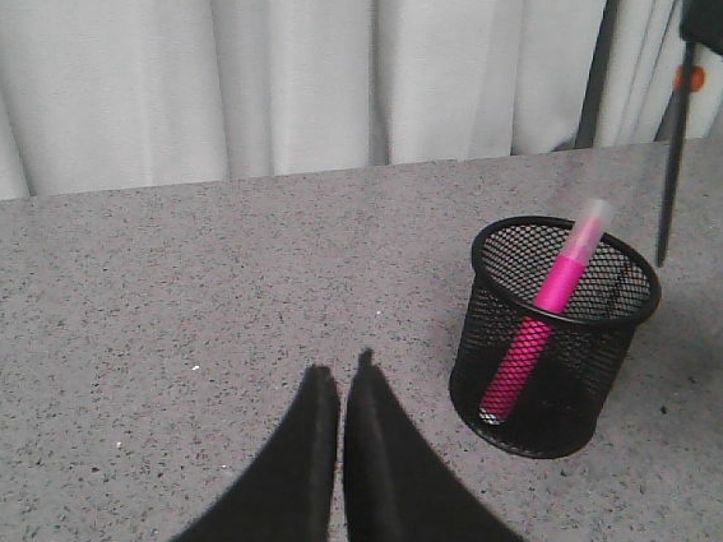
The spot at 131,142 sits 49.9cm from the camera.
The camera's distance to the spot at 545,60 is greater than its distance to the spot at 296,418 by 52.2cm.
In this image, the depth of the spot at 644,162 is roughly 64.4cm.
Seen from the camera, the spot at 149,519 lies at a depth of 29.2cm.
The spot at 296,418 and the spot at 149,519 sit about 23.7cm from each other.
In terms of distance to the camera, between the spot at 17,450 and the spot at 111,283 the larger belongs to the spot at 111,283.
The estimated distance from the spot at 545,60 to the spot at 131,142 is 39.6cm.
